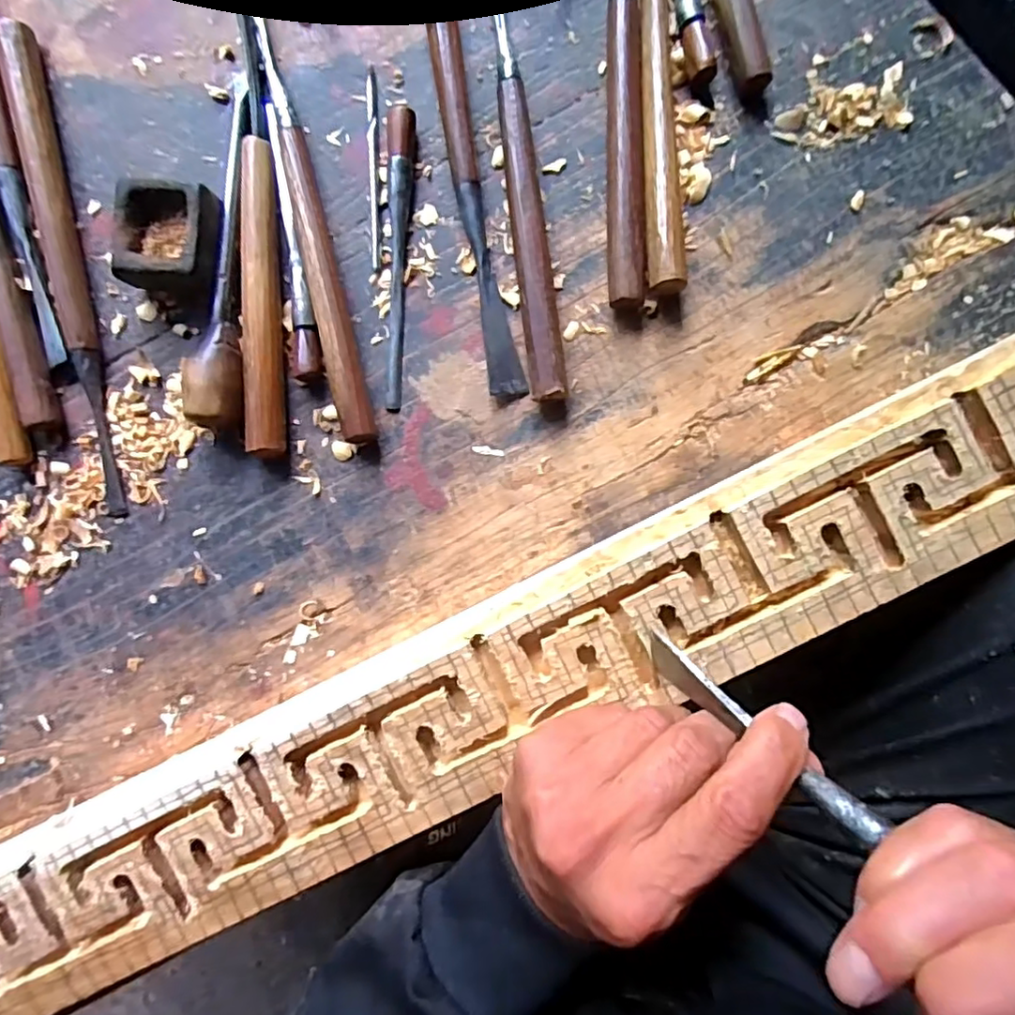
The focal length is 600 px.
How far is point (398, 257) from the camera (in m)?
0.304
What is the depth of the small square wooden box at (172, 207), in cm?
30.2
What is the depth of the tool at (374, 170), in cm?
31.1
